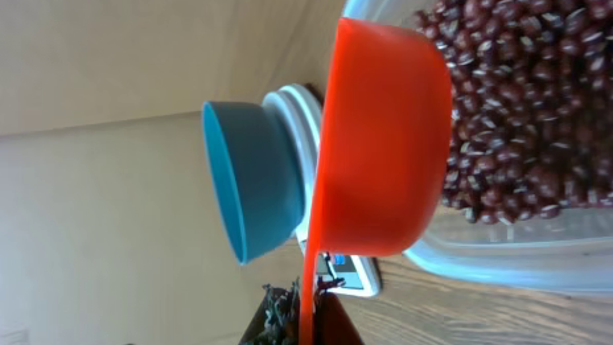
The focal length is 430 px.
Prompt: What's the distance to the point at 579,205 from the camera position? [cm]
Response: 13.2 cm

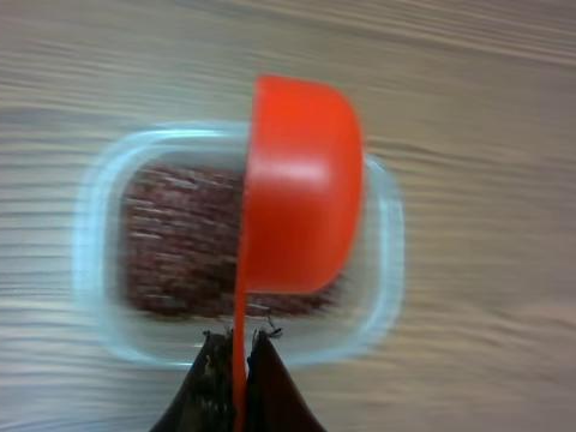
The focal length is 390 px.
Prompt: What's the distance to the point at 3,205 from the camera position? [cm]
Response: 21.9 cm

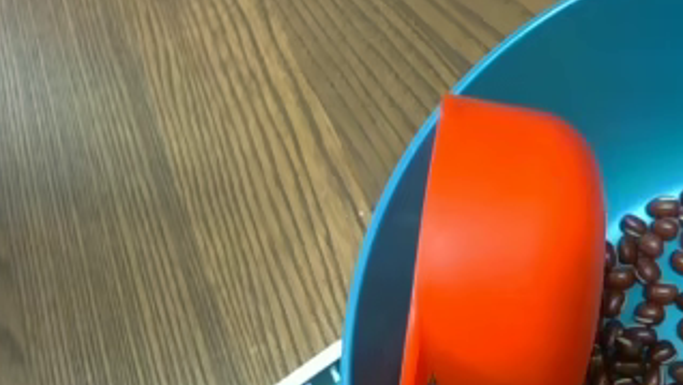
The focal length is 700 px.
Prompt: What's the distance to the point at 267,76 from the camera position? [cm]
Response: 31.5 cm

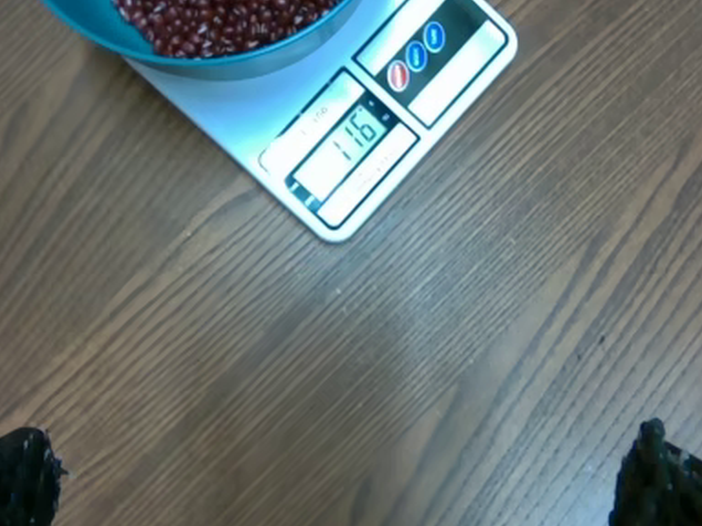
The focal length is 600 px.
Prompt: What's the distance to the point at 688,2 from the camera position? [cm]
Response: 33.3 cm

